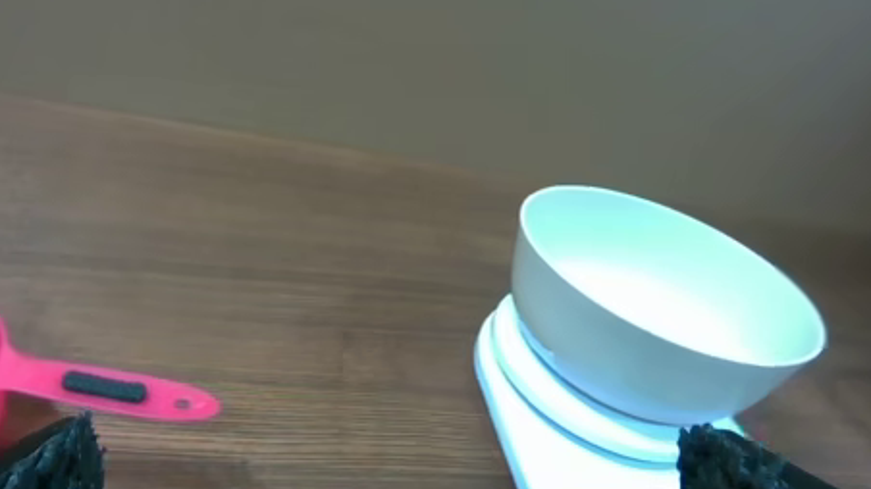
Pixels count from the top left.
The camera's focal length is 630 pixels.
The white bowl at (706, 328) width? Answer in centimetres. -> I'd estimate 13.7cm.
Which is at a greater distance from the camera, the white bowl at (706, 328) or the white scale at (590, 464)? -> The more distant is the white bowl.
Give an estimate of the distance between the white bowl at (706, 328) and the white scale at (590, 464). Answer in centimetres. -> Looks like 14.0cm.
